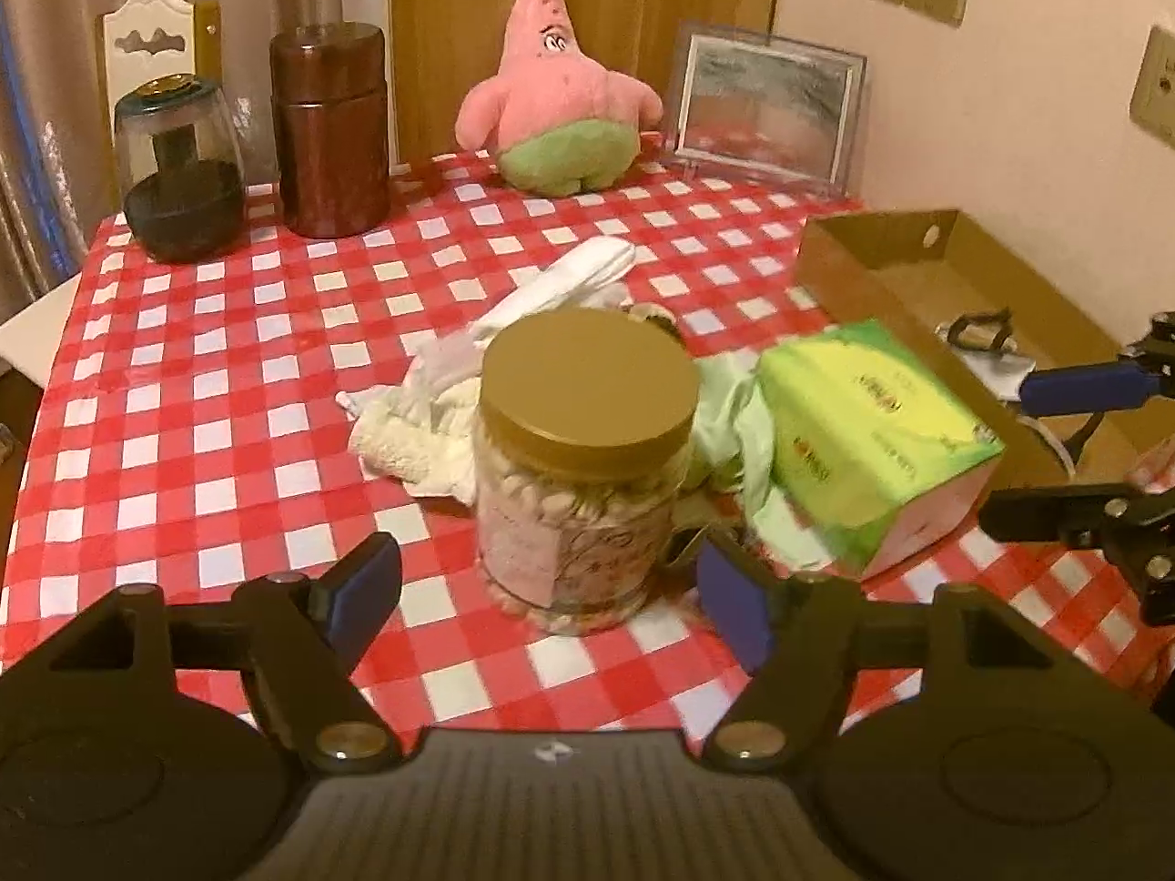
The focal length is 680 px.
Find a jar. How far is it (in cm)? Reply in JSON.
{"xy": [587, 398], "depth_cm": 27.2}
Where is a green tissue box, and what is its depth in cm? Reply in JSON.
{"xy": [880, 459], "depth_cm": 31.6}
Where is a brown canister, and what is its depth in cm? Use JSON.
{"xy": [329, 81], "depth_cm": 53.4}
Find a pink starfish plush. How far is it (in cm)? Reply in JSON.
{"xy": [562, 122], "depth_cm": 63.2}
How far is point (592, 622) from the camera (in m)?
0.329
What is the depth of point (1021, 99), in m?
0.492
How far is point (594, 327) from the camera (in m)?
0.309
